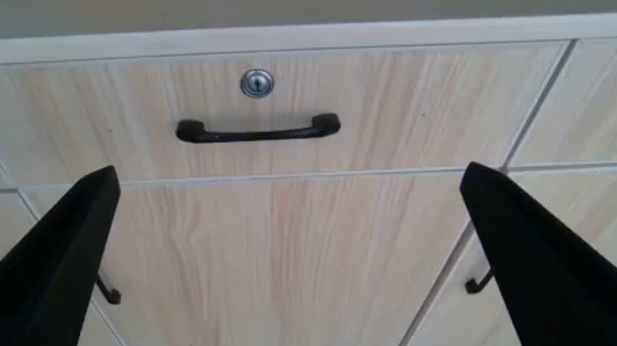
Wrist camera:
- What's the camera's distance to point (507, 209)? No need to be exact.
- approx. 4 inches
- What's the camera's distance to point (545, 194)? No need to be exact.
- approx. 15 inches
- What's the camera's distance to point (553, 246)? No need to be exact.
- approx. 4 inches
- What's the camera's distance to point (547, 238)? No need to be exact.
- approx. 4 inches
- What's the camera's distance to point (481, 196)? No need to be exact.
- approx. 5 inches
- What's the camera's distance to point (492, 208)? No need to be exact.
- approx. 4 inches
